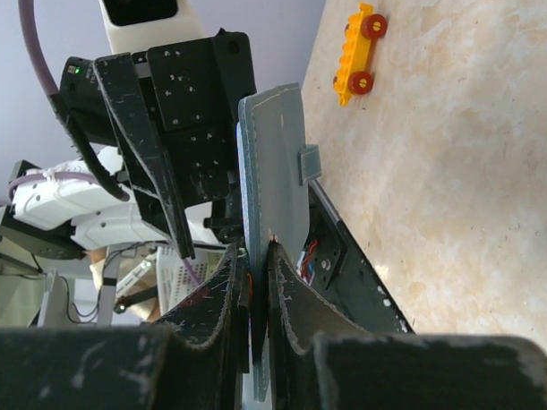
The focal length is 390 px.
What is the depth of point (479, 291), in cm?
27.2
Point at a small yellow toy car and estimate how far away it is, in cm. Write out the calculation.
Position in the image: (368, 24)
Edge pixels: (347, 104), (371, 5)
Apparent size = √((371 - 347)² + (104 - 5)²) = 102 px
Real size ≈ 11.6 cm
Depth = focal length × real size / apparent size = 390 × 11.6 / 102 = 44.4 cm
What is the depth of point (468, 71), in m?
0.310
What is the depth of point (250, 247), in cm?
12.6
